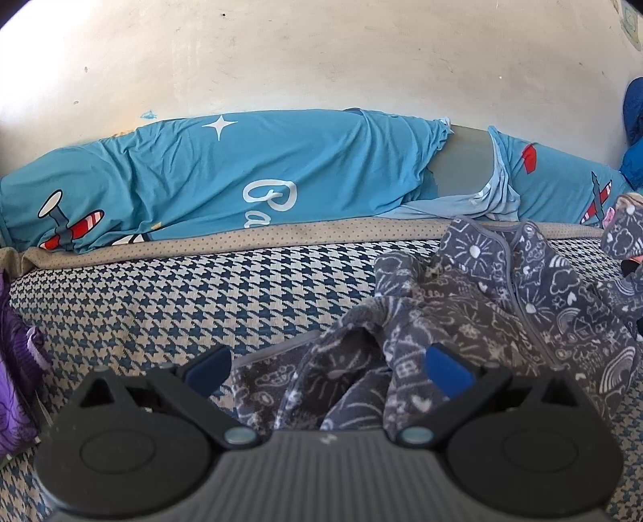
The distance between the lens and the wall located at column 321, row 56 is 38.6 centimeters.
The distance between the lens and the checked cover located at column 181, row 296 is 31.9 centimeters.
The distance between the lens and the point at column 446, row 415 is 6.6 centimeters.
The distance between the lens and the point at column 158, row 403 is 7.7 centimeters.
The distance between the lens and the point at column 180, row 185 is 37.7 centimeters.
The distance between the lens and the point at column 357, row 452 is 5.4 centimeters.
